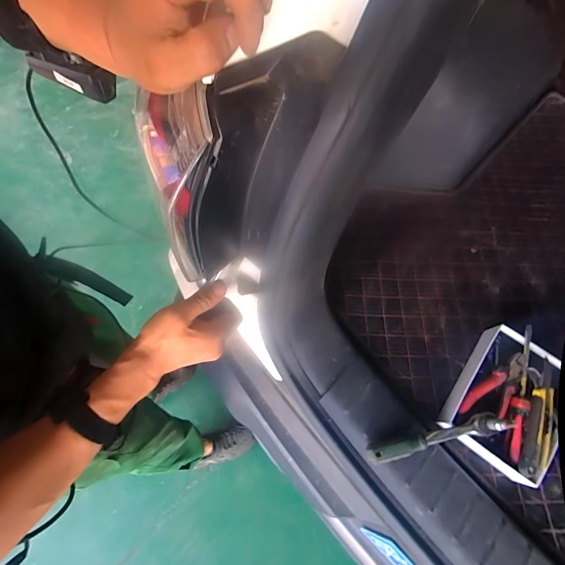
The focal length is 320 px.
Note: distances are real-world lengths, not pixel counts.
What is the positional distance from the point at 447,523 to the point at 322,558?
81.5 cm

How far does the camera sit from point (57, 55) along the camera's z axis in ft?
0.896

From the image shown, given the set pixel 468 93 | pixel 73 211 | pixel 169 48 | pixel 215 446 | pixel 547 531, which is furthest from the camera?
pixel 73 211

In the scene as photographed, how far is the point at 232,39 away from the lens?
0.659 feet

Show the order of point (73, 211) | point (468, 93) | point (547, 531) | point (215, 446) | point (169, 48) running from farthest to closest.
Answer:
point (73, 211), point (215, 446), point (468, 93), point (547, 531), point (169, 48)

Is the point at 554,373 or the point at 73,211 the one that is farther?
the point at 73,211

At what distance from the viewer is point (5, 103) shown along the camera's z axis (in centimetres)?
168.7

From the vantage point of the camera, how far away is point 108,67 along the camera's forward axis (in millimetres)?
245

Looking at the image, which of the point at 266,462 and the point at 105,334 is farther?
the point at 266,462

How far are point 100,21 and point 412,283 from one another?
55.5 cm

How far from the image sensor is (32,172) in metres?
1.556

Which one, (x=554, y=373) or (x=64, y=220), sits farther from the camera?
(x=64, y=220)

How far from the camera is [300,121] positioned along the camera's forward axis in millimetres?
233

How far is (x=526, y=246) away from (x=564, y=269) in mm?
80

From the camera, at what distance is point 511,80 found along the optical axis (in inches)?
21.89

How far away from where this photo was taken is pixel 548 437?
1.482 feet

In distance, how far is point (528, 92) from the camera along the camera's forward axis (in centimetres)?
58.6

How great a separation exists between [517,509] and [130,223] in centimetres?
158.1

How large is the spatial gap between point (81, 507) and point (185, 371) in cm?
55.2

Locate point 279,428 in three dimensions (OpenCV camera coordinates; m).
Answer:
(-0.004, 0.246, 0.536)

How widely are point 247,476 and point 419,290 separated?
3.126ft

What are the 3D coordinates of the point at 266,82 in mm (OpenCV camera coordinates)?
(-11, -147, 237)

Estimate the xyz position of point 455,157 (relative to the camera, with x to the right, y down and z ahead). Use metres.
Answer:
(0.332, -0.240, 0.613)
